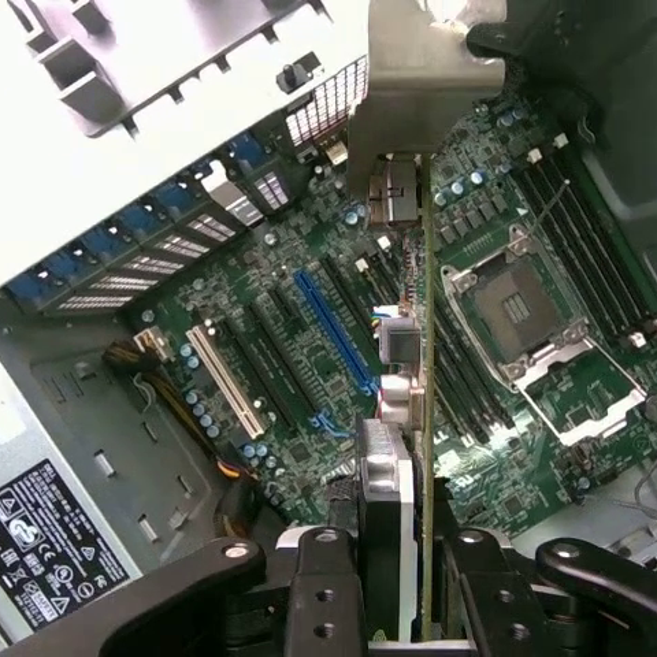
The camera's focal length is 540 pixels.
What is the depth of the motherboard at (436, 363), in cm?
38.3
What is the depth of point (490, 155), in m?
0.371
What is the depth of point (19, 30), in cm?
35.2
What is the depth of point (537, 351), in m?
0.376
